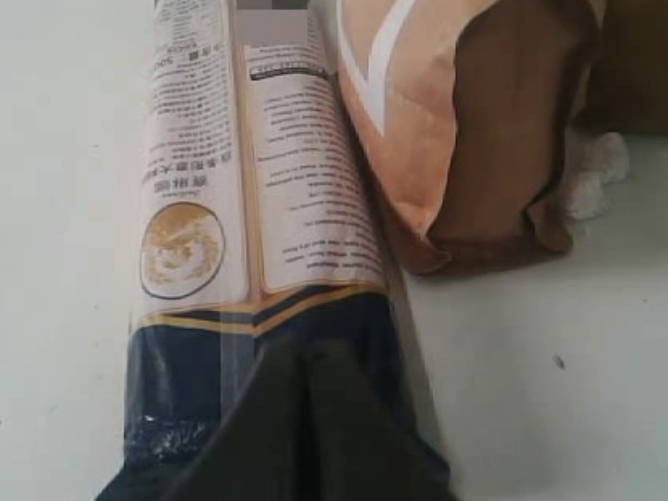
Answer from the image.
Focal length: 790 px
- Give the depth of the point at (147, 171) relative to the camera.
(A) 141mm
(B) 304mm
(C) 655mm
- (B) 304mm
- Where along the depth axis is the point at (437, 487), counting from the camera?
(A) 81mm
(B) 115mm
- (A) 81mm
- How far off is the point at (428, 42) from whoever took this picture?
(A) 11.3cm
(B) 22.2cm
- (B) 22.2cm
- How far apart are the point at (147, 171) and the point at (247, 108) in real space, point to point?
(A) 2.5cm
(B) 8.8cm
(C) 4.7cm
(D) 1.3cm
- (C) 4.7cm
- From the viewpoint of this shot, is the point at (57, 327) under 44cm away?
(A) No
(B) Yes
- (B) Yes
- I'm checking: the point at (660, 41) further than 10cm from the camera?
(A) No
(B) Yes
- (B) Yes
